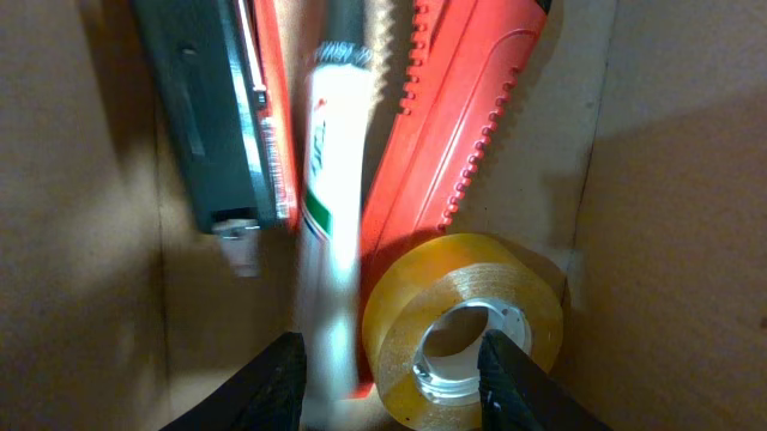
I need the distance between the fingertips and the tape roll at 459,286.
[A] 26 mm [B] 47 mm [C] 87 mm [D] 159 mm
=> [A]
